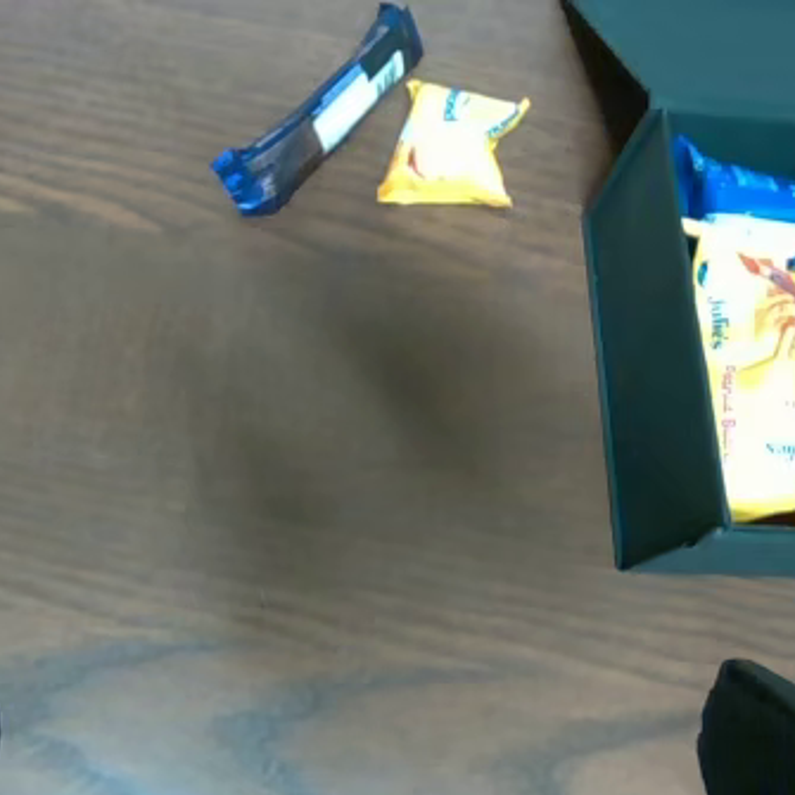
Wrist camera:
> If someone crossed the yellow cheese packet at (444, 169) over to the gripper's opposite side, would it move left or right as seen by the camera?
Left.
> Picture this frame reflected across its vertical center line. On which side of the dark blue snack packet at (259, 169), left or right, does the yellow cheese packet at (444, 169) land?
Left.
